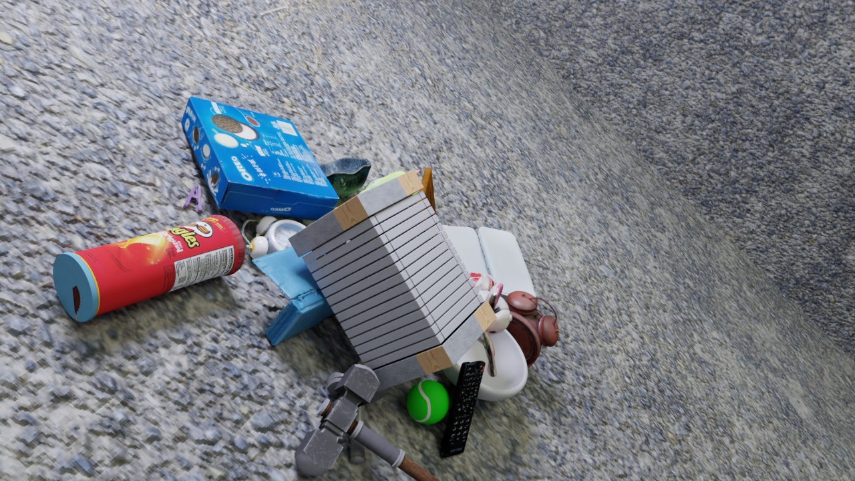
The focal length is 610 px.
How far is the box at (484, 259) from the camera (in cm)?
124.6
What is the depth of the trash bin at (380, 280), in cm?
86.1
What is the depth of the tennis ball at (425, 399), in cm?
92.5
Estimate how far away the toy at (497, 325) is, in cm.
99.6
